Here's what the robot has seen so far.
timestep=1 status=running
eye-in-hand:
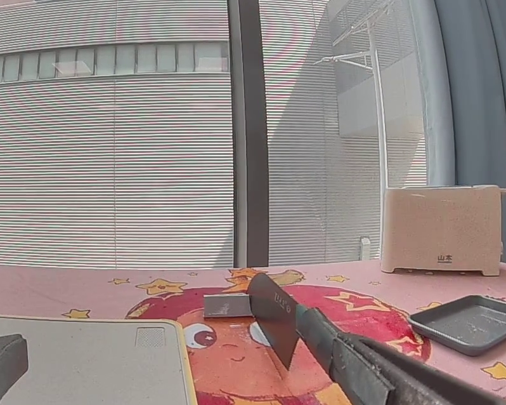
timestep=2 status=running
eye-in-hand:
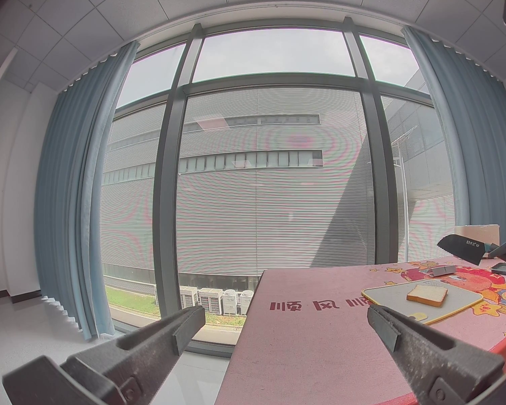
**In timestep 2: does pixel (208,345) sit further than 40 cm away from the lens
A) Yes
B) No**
A

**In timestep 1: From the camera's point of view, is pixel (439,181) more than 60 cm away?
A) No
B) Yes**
B

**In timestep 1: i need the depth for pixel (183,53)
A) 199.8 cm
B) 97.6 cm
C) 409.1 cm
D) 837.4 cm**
B

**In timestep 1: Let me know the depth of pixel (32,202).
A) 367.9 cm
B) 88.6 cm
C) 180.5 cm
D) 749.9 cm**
B

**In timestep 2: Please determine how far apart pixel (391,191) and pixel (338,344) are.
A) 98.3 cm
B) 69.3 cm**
A

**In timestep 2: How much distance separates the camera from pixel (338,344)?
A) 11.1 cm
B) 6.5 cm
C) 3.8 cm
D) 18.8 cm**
D

